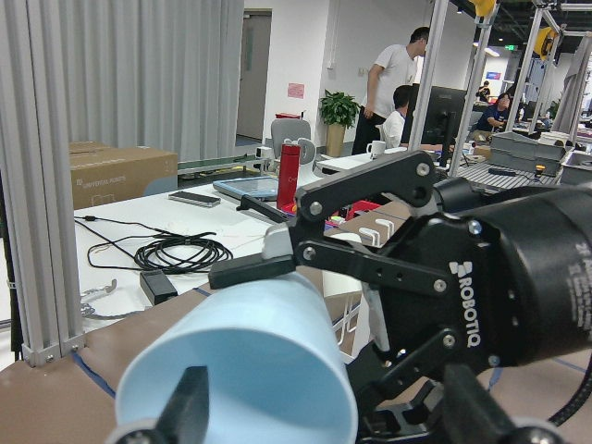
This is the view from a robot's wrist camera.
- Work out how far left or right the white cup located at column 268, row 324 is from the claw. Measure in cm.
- 2.1 cm left
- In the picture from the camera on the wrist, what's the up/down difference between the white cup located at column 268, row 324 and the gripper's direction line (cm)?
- 3.1 cm up
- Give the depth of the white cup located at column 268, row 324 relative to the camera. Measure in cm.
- About 12.9 cm
